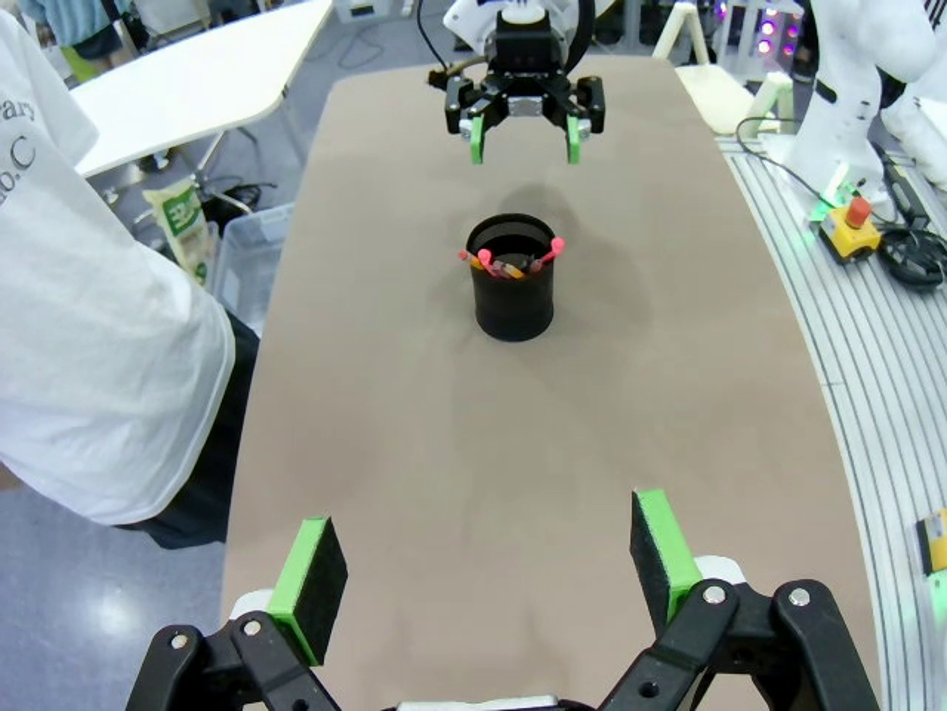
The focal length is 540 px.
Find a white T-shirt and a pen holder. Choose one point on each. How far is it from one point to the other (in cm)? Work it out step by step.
White T-shirt: at (116, 348), depth ≈ 49.1 cm
Pen holder: at (514, 307), depth ≈ 49.1 cm
Gap across the image ≈ 42.9 cm
Depth gap = 49.1 - 49.1 = 0.0 cm
Distance = sqrt(gap across the image^2 + depth gap^2) = sqrt(42.9^2 + 0.0^2) = 42.9 cm
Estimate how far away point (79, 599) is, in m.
1.310
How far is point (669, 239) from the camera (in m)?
0.594
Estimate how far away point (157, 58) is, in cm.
111.3
